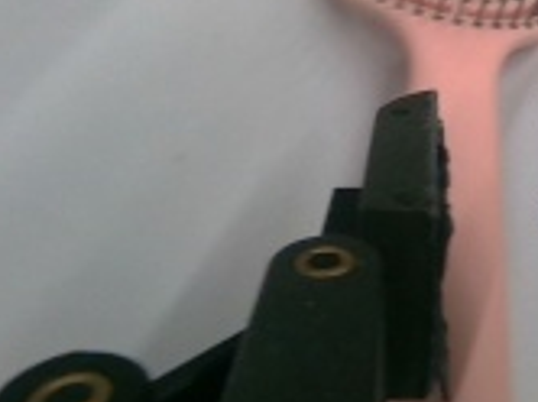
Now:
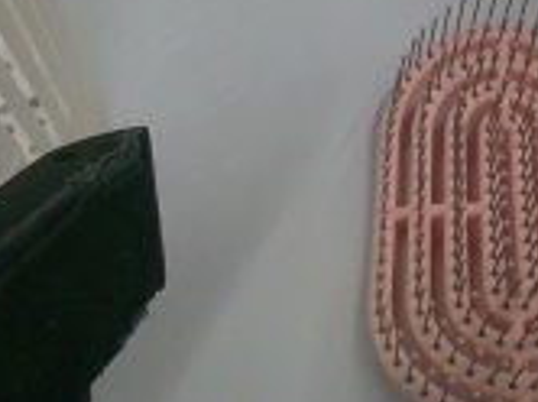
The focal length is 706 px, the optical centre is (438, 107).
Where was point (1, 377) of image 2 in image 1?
on the gripper
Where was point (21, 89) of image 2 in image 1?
out of view
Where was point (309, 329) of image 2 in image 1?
out of view
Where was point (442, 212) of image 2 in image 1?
out of view
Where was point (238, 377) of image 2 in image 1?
out of view
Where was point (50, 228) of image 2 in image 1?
on the gripper
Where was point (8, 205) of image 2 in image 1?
on the gripper
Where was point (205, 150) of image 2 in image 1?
out of view
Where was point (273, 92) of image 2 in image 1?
out of view
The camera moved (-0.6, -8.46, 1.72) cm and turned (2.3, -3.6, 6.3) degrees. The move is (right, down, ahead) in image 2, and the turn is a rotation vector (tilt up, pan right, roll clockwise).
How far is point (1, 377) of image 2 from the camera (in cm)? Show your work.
Same point in image 1: it moves with the camera, so can't triangulate
Estimated depth ≈ 6.0 cm
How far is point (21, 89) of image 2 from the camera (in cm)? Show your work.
Same point in image 1: out of view, so can't triangulate
Estimated depth ≈ 14.8 cm
